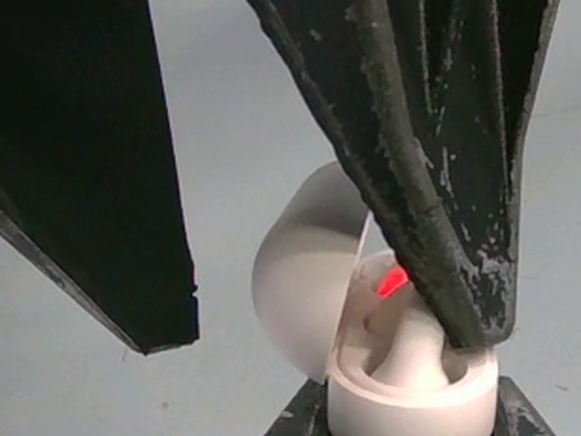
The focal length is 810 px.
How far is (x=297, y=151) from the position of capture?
1.663 ft

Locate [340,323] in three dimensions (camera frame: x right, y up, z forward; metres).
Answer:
(0.007, -0.015, 0.111)

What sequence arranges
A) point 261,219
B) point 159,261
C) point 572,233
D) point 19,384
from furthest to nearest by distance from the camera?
point 19,384 > point 261,219 > point 572,233 > point 159,261

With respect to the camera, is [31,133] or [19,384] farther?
[19,384]

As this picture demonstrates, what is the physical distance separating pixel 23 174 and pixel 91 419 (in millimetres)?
413

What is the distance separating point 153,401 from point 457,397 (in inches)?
16.21

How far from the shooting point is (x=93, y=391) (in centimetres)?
51.9

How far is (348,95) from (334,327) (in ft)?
0.119

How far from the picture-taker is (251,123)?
0.532 meters

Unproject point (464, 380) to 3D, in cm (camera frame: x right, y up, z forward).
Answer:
(2.3, -2.2, 10.6)

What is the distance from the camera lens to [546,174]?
421 mm

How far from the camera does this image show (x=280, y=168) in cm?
50.8

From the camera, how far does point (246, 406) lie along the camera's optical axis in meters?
0.461

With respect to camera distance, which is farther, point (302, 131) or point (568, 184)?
point (302, 131)

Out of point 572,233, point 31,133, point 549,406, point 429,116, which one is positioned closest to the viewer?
point 429,116

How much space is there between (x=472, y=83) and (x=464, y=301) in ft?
0.090

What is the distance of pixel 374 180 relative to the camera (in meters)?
0.093

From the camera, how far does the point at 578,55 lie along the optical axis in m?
0.437

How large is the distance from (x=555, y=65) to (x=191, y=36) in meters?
0.258

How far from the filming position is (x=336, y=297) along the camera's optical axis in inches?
4.35

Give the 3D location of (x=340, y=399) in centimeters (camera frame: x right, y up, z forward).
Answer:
(0.7, -2.5, 10.9)
